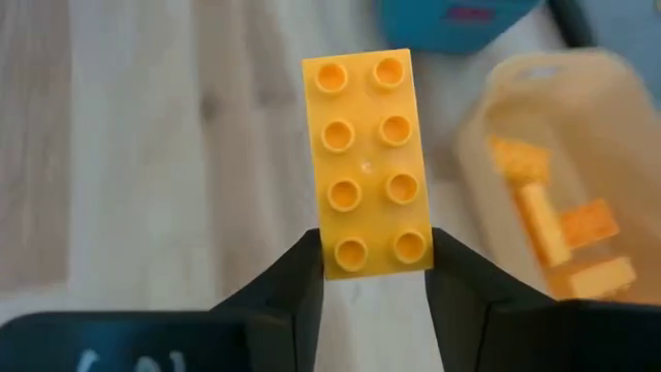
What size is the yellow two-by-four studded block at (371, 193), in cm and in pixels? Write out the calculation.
Real size: about 6.2 cm
Edges: (356, 54), (380, 274)
Size in the image = sqrt((380 - 356)^2 + (274 - 54)^2) = 221 px
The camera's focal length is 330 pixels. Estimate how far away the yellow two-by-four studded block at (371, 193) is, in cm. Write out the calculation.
Distance = focal length * real size / size in the image = 330 * 6.2 / 221 = 9.3 cm
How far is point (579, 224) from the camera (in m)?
0.279
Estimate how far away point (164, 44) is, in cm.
26.9
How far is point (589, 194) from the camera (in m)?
0.302
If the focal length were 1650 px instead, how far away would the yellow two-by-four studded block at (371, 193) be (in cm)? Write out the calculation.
Distance = focal length * real size / size in the image = 1650 * 6.2 / 221 = 46.3 cm
